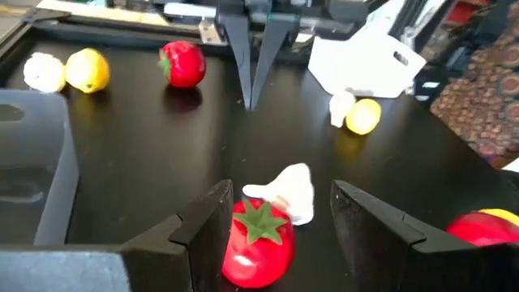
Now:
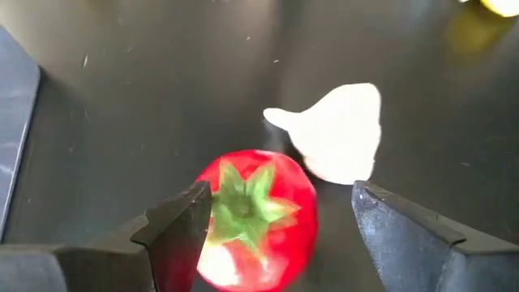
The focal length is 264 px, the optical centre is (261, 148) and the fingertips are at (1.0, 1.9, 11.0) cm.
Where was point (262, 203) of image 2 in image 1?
[268, 220]
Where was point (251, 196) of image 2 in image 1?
[262, 217]
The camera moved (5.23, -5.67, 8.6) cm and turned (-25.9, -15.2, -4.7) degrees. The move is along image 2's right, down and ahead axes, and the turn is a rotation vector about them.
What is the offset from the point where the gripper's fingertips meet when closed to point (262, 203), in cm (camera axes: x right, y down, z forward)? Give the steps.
Same point in image 1: (268, 220)
Lens distortion: small
Without the rotation = (268, 220) rotated by (25.9, 15.2, 4.7) degrees = (339, 102)
Parallax in y = 102 - 203 = -101 px
Pixels from centre = 102 - 148 = -46 px
Depth = (focal length * move down - pixels from centre * move ahead) / parallax = (264 * (-5.67) - (-46) * 8.6) / (-101) = (-1496.88 - (-395.6)) / (-101) = -1101.28 / (-101) = 10.9 cm
Right of the camera = (x - centre x) * depth / focal length = (262 - 261) * 10.9 / 264 = 0.0 cm
Down from the camera = (y - centre y) * depth / focal length = (203 - 148) * 10.9 / 264 = 2.3 cm
From the fingertips = (right, down, depth) - fingertips = (0.0, 2.3, 10.9) - (1.0, 1.9, 11.0) = (-1.0, 0.4, -0.1) cm
Between the fingers? yes
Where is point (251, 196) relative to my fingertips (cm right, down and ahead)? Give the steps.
Same point in image 1: (262, 217)
Lens distortion: small
Without the rotation = (262, 217) rotated by (25.9, 15.2, 4.7) degrees = (334, 98)
Parallax in y = 98 - 196 = -98 px
Pixels from centre = 98 - 148 = -50 px
Depth = (focal length * move down - pixels from centre * move ahead) / parallax = (264 * (-5.67) - (-50) * 8.6) / (-98) = (-1496.88 - (-430)) / (-98) = -1066.88 / (-98) = 10.9 cm
Right of the camera = (x - centre x) * depth / focal length = (251 - 261) * 10.9 / 264 = -0.4 cm
Down from the camera = (y - centre y) * depth / focal length = (196 - 148) * 10.9 / 264 = 2.0 cm
From the fingertips = (right, down, depth) - fingertips = (-0.4, 2.0, 10.9) - (1.0, 1.9, 11.0) = (-1.4, 0.1, -0.1) cm
Between the fingers? yes
